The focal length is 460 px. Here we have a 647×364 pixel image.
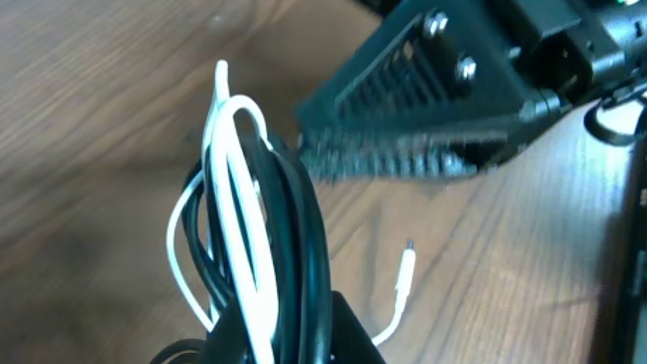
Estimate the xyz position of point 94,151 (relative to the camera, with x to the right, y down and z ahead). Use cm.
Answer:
(-17.8, -2.4, 34.1)

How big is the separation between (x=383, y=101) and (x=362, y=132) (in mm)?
16

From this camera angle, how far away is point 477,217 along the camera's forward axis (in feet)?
1.31

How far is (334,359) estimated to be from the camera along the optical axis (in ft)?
0.23

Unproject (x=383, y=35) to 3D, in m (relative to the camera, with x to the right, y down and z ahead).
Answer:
(0.022, -0.055, 0.169)

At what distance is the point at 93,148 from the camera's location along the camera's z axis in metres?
0.34

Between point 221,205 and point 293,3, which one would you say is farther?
point 293,3

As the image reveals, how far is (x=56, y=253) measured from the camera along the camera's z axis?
29.9 centimetres

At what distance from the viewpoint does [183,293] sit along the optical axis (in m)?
0.31

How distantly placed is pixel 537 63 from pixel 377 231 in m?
0.23

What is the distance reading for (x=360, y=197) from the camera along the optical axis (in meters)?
0.38

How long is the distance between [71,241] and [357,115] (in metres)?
0.24

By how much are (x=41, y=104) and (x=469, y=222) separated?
0.36 metres

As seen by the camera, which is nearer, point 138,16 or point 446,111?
point 446,111

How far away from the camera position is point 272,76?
42.1cm

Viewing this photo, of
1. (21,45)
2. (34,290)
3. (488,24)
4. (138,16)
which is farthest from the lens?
(138,16)

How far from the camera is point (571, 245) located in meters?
0.41

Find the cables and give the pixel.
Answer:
(300,238)
